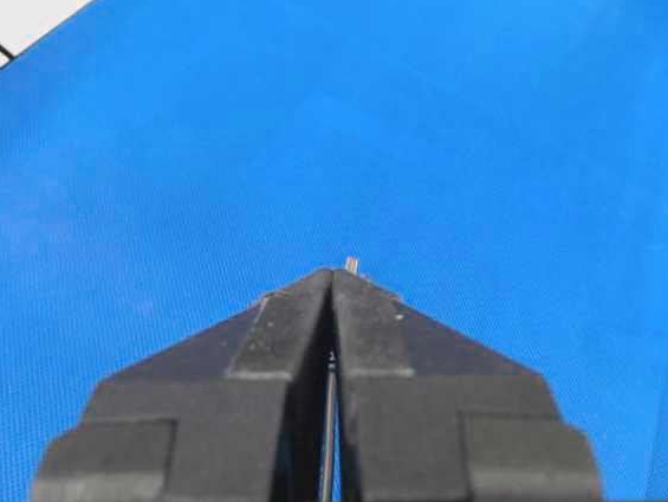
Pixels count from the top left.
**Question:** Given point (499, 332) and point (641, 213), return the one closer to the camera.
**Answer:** point (499, 332)

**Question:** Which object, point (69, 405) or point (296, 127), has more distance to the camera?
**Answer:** point (296, 127)

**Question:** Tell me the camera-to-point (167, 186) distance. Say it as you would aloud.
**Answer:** twenty-nine centimetres

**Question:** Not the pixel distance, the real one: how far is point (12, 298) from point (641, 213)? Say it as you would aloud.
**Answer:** twenty-seven centimetres

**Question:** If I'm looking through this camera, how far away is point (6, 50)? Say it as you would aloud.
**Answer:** thirty-three centimetres

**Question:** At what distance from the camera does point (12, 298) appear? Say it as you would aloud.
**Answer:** twenty-five centimetres

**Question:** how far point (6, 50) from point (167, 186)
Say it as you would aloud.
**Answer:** ten centimetres

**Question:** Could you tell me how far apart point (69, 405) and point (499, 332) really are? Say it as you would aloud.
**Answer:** fifteen centimetres

